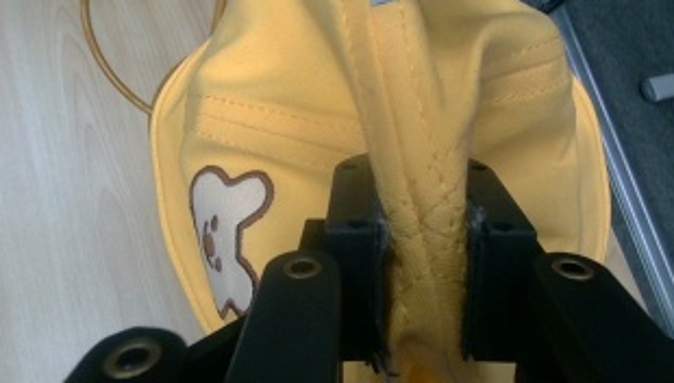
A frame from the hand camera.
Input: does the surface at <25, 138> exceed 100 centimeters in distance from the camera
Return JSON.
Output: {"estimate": false}
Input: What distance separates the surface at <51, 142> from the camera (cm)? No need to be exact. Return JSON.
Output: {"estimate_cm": 42}
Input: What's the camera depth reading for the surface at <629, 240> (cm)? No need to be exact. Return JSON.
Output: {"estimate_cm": 122}
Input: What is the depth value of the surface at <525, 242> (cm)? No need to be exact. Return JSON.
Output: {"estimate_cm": 8}
